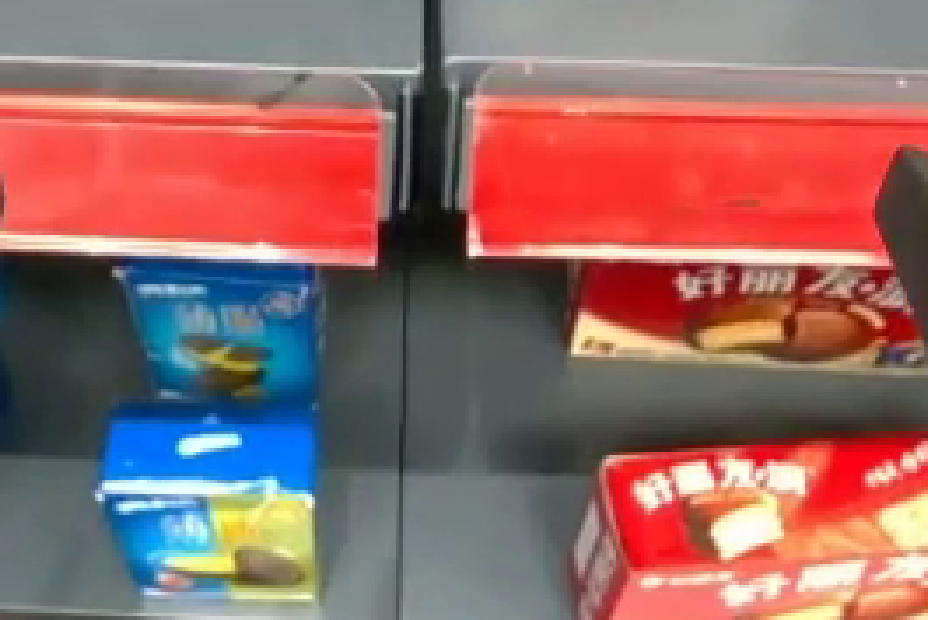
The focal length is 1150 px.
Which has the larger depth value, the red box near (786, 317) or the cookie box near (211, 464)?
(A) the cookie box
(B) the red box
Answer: (B)
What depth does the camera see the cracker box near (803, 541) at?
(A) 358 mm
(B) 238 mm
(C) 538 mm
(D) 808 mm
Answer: (C)
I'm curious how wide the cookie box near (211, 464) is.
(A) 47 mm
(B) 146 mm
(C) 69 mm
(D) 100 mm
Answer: (D)
